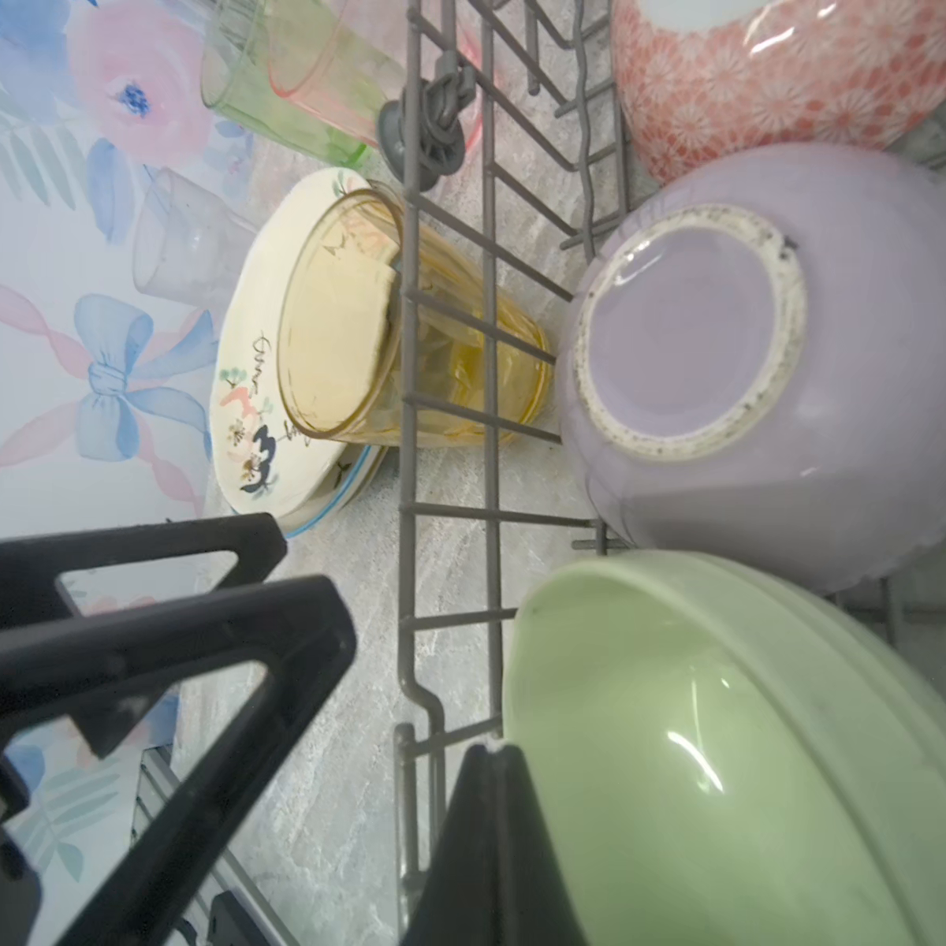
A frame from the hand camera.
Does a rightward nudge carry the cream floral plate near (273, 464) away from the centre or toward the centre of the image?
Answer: toward the centre
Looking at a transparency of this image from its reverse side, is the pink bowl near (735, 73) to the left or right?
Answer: left
